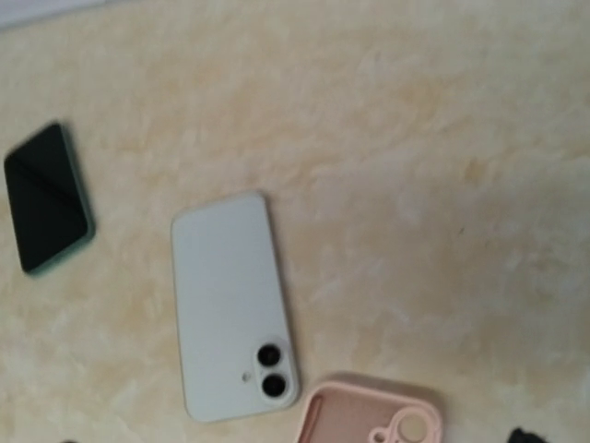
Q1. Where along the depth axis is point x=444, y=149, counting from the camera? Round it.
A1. 12 inches

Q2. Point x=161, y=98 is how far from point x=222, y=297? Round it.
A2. 8 inches

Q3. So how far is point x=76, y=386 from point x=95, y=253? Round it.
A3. 4 inches

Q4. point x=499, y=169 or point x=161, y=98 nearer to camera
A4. Point x=499, y=169

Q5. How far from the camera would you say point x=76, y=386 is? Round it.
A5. 12 inches

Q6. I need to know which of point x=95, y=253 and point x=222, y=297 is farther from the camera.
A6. Point x=95, y=253

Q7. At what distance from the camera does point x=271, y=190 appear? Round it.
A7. 13 inches

